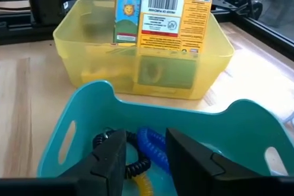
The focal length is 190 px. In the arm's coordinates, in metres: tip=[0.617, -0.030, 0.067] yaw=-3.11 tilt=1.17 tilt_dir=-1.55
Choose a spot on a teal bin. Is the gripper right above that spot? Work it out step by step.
Teal bin: pixel (251, 127)
Going straight down, the gripper lands at: (143, 187)
Error right in the image ≈ 0.087 m
Error up in the image ≈ 0.033 m
Image right, in the arm's axes = (cos(yaw), sin(yaw)) = (cos(-3.11), sin(-3.11)) = (-1.000, -0.032)
Image up, in the arm's axes = (-sin(yaw), cos(yaw)) = (0.032, -1.000)
Move = error right · image right + error up · image up = 0.087 · (-1.000, -0.032) + 0.033 · (0.032, -1.000) = (-0.086, -0.036) m
New position = tip + move = (0.617, -0.030) + (-0.086, -0.036) = (0.531, -0.066) m
Distance to move = √((-0.086)² + (-0.036)²) = 0.093 m
Lined up (within 0.02 m)? 0.093 ≥ 0.02, so no
